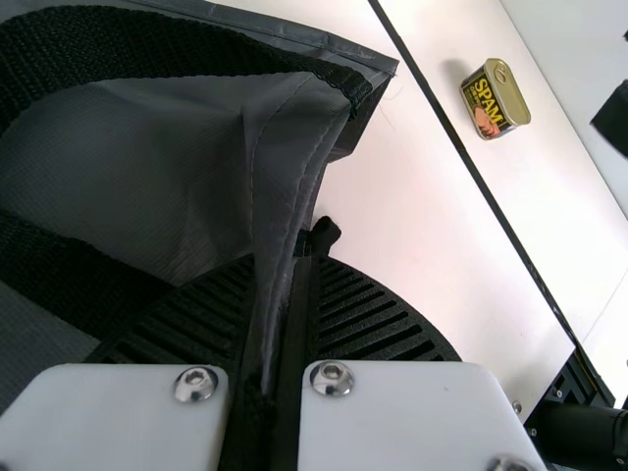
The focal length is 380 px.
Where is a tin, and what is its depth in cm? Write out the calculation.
Position in the image: (496, 98)
Edges: (479, 68), (507, 130)
Apparent span = √((507 - 479)² + (130 - 68)²) = 68 px
Actual span ≈ 8.4 cm
Distance = focal length · actual span / apparent span = 380 · 8.4 / 68 = 46.9 cm
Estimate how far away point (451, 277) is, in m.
0.406
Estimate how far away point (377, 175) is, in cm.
38.8
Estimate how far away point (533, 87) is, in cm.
59.5
